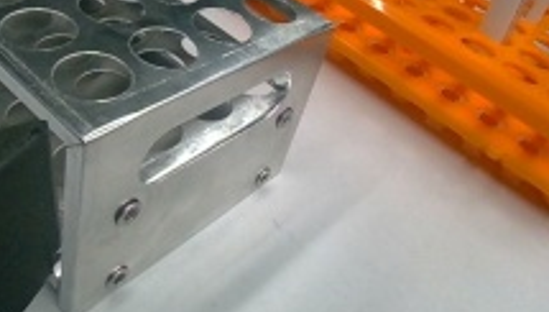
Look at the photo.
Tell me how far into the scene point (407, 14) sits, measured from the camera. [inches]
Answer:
10.4 in.
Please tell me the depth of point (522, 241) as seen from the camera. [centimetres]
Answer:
24.3 cm.
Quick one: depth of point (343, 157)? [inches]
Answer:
10.0 in.
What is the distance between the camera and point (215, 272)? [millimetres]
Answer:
193 mm.
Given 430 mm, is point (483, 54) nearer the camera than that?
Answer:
Yep.
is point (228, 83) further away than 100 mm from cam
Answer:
Yep.
